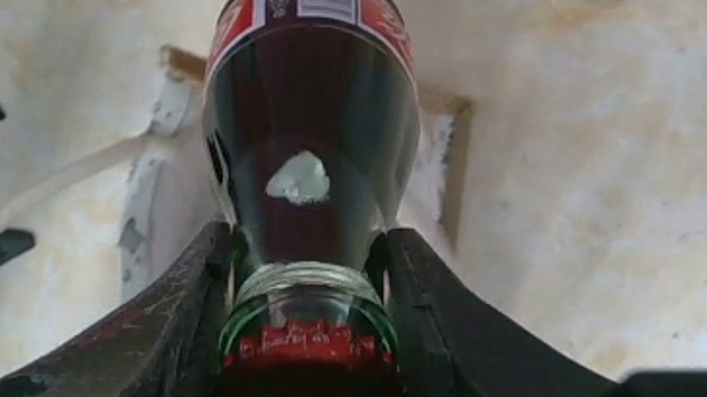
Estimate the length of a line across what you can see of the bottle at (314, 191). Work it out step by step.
Physical size ≈ 3.9 cm
Edge pixels: (219, 191), (403, 191)
Size in pixels = 403 − 219 = 184 px
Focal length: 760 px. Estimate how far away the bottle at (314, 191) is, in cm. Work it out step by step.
Depth = focal length × physical size / size in pixels = 760 × 3.9 / 184 = 16.1 cm
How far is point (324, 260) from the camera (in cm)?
12.7
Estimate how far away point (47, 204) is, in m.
0.57
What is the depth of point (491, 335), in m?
0.09
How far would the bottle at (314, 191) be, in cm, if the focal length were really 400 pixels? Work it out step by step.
Depth = focal length × physical size / size in pixels = 400 × 3.9 / 184 = 8.5 cm
